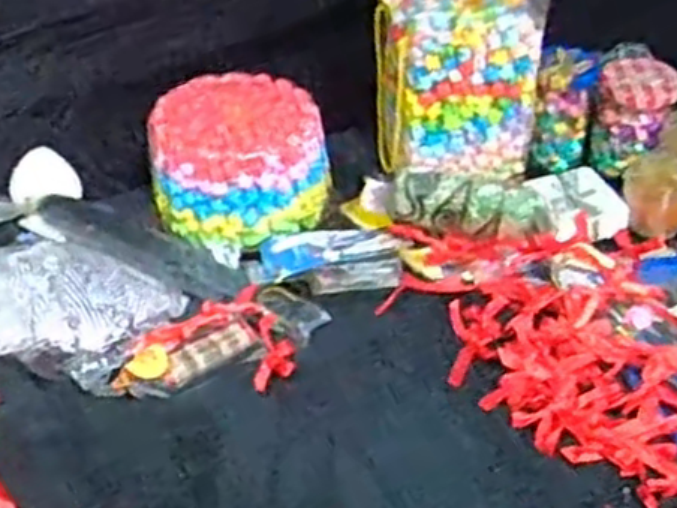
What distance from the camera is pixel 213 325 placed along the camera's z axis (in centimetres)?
64.8

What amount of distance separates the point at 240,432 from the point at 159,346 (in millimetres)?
80

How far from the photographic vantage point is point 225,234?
0.722 metres

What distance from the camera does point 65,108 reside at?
855 millimetres

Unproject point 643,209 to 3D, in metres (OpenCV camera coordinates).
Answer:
(0.238, -0.035, 0.738)

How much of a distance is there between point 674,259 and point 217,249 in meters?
0.346

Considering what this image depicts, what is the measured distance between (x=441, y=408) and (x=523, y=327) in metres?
0.083

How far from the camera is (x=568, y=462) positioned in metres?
0.567

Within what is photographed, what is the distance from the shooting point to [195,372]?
625 mm

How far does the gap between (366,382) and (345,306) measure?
76 mm

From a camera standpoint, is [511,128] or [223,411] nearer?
[223,411]

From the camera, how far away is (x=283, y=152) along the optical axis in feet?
2.306

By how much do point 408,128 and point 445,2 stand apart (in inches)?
3.82

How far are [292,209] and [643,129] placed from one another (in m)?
0.300

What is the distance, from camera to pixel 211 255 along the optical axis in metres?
0.717

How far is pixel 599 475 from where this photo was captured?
0.562m

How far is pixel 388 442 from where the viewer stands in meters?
0.579

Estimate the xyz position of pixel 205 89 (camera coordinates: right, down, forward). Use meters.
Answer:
(-0.097, -0.121, 0.755)

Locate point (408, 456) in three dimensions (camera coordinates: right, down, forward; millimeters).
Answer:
(42, 122, 570)
